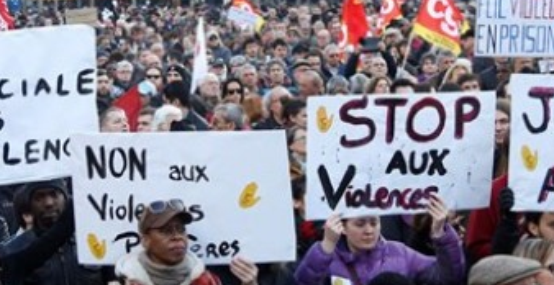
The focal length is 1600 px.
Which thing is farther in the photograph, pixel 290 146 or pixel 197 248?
pixel 290 146

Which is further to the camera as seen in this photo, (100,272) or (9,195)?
(9,195)

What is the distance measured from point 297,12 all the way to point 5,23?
9.61m

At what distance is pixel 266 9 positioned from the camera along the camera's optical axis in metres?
54.6

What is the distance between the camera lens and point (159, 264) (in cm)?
650

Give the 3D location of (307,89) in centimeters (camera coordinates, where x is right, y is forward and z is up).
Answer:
(27, 1458, 48)

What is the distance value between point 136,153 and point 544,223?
79.1 inches

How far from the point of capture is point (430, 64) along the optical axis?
18.3 m

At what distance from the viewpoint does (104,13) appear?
43805 millimetres

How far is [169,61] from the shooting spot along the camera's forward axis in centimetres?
2367

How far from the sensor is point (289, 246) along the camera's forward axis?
23.3ft

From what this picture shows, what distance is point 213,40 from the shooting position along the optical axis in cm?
2491

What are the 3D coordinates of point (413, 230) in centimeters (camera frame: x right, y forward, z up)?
(72, 845, -46)

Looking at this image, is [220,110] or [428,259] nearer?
[428,259]

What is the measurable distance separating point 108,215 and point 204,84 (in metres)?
8.54

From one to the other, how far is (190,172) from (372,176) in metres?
0.94

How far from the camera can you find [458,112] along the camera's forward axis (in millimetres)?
7809

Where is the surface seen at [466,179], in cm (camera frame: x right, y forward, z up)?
(91, 778, -18)

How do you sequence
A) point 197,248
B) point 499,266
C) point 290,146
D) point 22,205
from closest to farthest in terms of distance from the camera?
point 499,266, point 197,248, point 22,205, point 290,146

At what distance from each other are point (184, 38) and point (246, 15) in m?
2.83

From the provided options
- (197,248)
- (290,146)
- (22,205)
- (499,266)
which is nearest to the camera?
(499,266)

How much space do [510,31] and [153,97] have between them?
360cm

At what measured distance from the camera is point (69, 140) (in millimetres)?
7736
